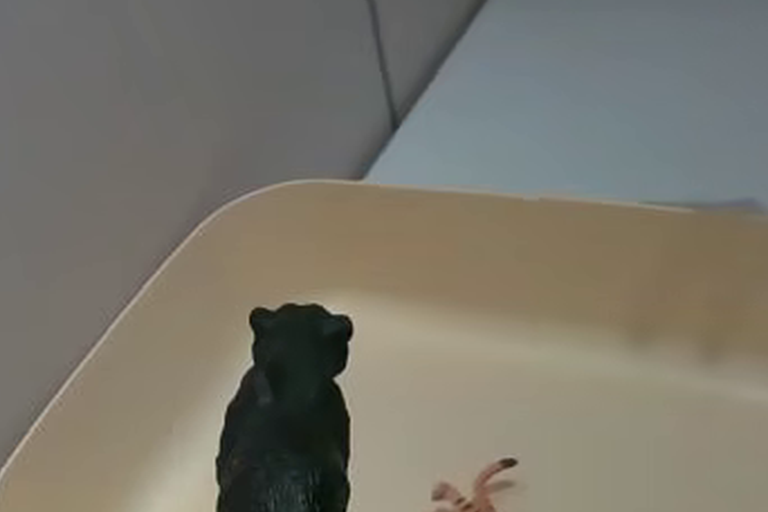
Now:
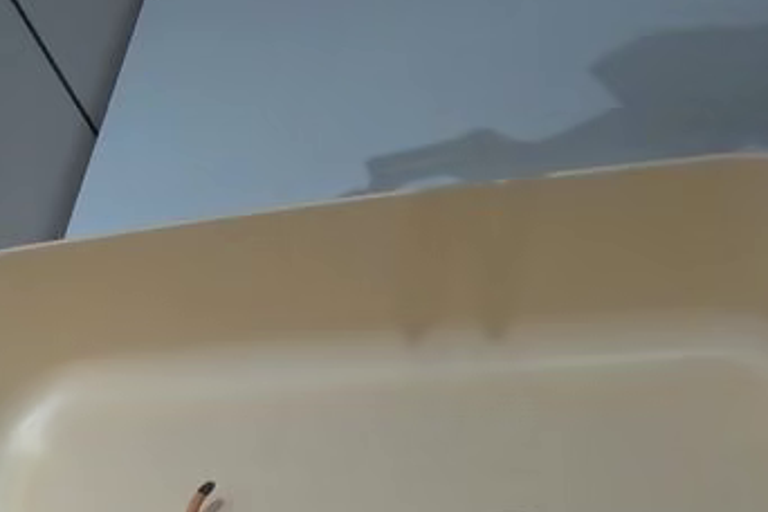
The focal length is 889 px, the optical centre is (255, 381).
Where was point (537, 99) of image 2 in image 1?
out of view
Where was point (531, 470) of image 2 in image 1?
[715, 476]
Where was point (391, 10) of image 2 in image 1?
[692, 79]
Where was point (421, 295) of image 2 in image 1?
[658, 306]
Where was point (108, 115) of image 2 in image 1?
[407, 112]
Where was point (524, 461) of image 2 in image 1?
[711, 468]
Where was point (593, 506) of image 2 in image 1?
out of view
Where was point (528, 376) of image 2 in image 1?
[735, 402]
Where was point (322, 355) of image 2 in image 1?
[551, 339]
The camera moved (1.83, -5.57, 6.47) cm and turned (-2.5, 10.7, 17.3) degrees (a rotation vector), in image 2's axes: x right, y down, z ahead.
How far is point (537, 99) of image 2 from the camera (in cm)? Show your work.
Same point in image 1: out of view, so can't triangulate
Estimated depth ≈ 43.3 cm
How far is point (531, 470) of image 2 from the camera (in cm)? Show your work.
Same point in image 1: (715, 476)
Lens distortion: small
With the camera's turn undone = (715, 476) rotated by (2.5, -10.7, -17.3) degrees = (524, 325)
Parallax in y = 325 - 470 = -145 px
Pixels from centre = 325 - 381 = -56 px
Depth = (focal length · move down - pixels from centre · move ahead) / parallax = (889 · (-5.57) - (-56) · 6.47) / (-145) = (-4951.73 - (-362.32)) / (-145) = -4589.41 / (-145) = 31.7 cm
